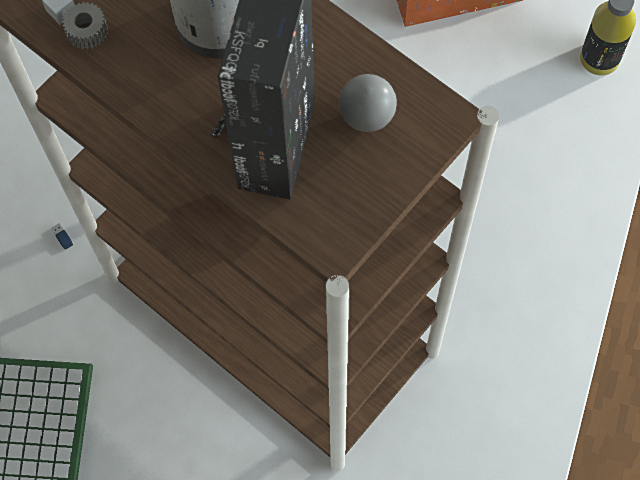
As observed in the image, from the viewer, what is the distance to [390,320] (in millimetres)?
1271

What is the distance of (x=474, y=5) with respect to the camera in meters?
1.752

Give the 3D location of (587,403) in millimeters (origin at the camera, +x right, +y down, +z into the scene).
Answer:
(504, 308, 2486)

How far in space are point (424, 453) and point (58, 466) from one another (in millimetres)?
428

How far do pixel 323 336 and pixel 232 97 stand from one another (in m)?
0.322

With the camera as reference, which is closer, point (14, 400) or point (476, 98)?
point (14, 400)

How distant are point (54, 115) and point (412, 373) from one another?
59.5 cm

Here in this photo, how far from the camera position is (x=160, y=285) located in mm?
1456

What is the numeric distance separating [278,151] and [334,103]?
0.121 metres

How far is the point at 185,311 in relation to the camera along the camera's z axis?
160.6 cm

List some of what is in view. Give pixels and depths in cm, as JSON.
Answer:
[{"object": "box", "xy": [268, 92], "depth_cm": 82.1}, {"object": "gear", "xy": [81, 18], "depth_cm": 102.6}]

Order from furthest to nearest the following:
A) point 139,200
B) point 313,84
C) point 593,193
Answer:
point 593,193 > point 139,200 > point 313,84

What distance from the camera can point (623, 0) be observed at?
5.270 ft

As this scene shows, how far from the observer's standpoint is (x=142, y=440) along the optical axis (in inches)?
61.62

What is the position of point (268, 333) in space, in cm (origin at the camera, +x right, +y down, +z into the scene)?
(-4.9, 9.0, 126.8)

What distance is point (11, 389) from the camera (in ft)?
5.158

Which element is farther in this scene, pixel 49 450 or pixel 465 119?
pixel 49 450

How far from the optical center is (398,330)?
1.431 metres
